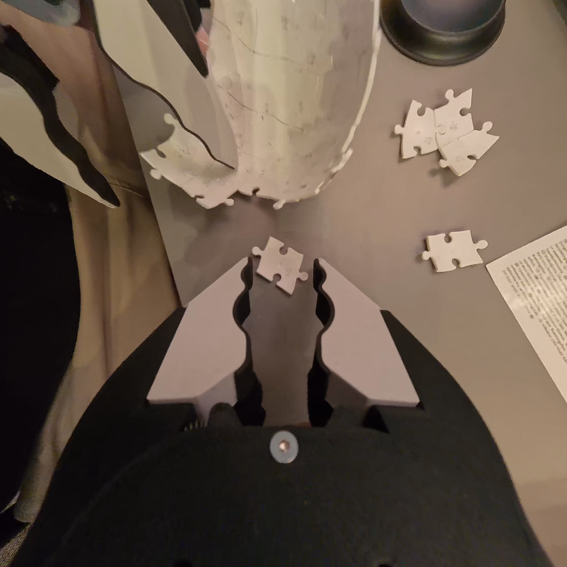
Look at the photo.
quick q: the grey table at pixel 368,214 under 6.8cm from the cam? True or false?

False.

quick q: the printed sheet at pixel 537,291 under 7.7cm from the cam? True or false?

False.

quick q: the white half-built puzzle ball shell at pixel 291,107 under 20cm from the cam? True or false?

True.

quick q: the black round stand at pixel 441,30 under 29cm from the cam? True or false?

True.

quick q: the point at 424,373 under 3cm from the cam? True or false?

False.

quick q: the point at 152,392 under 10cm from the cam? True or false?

True.

